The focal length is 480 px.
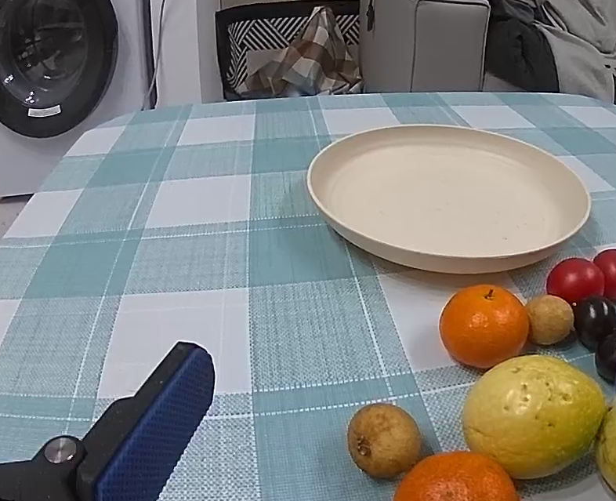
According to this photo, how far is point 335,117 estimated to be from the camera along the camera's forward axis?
49.9cm

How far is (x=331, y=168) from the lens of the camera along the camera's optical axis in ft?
1.166

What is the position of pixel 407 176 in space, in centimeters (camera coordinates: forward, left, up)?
(36.6, -7.7, 5.8)

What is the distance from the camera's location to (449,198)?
336mm

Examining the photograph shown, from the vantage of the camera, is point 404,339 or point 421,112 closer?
point 404,339

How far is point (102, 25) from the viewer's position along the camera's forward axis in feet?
3.402

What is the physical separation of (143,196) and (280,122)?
0.183 meters

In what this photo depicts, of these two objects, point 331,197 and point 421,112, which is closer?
point 331,197

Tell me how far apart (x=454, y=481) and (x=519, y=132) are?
16.27 inches

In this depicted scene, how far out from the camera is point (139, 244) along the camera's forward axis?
315 millimetres

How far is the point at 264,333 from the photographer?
24.3cm

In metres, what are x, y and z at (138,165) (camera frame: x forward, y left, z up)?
(0.418, 0.158, 0.073)

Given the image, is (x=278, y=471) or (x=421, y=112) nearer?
(x=278, y=471)

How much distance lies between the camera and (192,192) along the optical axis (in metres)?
0.372

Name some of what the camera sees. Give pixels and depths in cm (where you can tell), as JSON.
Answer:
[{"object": "cream plate", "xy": [349, 226]}, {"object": "small tan fruit", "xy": [550, 318], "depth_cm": 20.6}, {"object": "checked tablecloth", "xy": [176, 219], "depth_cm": 34.0}, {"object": "brown fruit", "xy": [384, 440], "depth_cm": 16.1}]

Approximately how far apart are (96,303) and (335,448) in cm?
16.4

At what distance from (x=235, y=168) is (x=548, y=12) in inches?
47.88

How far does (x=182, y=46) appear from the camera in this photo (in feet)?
3.840
